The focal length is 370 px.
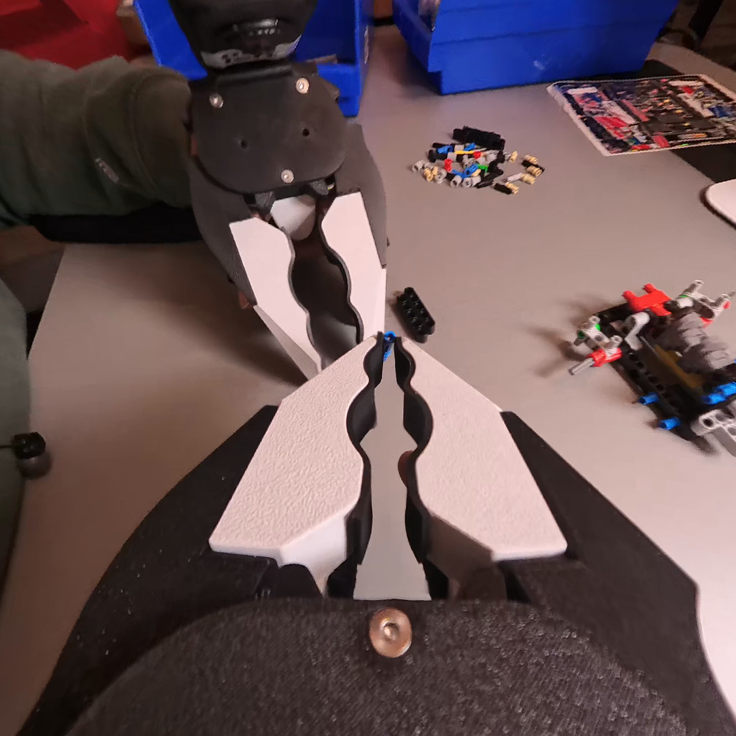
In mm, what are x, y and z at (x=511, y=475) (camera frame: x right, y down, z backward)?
(30, 22, -75)

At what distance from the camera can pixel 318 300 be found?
0.268 m

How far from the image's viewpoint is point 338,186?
194mm

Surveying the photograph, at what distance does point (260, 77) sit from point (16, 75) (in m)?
0.220

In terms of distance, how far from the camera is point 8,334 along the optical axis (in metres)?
0.252

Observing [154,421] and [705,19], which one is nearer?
[154,421]

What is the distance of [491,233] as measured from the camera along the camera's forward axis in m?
0.296

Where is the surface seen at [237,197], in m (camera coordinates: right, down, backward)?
(-0.063, -0.083, -0.187)

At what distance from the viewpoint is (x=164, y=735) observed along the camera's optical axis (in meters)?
0.042

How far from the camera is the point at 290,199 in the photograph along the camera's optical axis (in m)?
0.204

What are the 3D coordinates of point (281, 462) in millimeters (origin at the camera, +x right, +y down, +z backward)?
(-18, 20, -81)

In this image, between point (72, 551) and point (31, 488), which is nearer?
point (72, 551)

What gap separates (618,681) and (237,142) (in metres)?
0.218

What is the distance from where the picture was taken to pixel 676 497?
0.172m

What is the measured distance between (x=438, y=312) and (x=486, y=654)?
0.222 meters

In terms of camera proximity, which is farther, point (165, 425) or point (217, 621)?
point (165, 425)

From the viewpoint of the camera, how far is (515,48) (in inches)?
16.33

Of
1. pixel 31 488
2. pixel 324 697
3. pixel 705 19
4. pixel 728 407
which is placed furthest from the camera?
pixel 705 19

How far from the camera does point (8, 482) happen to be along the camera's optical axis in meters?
0.196

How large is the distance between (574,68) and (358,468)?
588 mm

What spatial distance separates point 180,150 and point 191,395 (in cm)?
16.1

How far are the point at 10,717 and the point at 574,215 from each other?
0.435m

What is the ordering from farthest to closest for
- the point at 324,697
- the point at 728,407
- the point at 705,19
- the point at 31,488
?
the point at 705,19 > the point at 31,488 > the point at 728,407 > the point at 324,697
